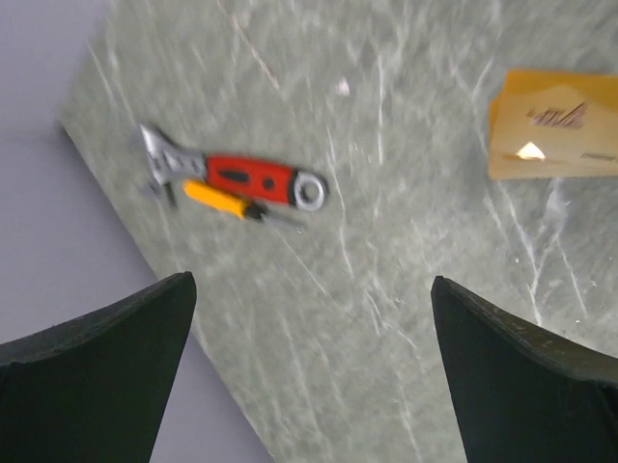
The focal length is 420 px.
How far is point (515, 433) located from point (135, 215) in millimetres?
506

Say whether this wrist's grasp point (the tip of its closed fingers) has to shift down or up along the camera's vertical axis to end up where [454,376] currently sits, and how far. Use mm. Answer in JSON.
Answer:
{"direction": "down", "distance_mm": 24}

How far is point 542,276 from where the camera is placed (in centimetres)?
28.8

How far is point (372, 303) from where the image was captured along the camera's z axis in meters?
0.365

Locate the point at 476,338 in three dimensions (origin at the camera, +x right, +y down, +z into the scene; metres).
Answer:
(0.042, 0.027, 0.102)

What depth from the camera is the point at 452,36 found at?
0.951 ft

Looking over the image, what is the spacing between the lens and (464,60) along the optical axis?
11.35 inches

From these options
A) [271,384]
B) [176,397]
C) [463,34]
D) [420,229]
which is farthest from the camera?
[176,397]

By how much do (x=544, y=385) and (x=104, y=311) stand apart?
9.8 centimetres

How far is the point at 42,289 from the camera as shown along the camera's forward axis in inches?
17.93

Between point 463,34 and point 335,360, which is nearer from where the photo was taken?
point 463,34

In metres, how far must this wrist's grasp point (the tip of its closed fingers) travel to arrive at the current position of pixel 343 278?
0.230

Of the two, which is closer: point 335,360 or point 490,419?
point 490,419

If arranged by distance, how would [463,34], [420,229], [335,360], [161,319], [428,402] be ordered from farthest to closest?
[335,360] > [428,402] > [420,229] > [463,34] > [161,319]

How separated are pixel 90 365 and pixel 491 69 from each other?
294 millimetres

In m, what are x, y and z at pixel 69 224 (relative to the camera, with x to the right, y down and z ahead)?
(-0.293, -0.009, 0.521)

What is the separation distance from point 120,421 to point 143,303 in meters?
0.028

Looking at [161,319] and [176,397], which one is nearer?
[161,319]

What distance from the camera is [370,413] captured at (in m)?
0.389

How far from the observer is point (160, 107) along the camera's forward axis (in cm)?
45.7

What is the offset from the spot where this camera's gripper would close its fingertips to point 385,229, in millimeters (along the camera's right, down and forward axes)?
(63, -20, 195)

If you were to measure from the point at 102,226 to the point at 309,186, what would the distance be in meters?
0.323

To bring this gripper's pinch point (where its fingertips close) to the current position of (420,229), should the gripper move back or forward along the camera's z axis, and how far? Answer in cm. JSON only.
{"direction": "forward", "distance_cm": 18.0}

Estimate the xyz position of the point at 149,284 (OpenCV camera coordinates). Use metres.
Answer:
(-0.204, 0.068, 0.545)

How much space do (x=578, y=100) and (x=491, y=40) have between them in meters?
0.071

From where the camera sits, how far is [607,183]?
0.257 meters

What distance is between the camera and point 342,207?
0.363m
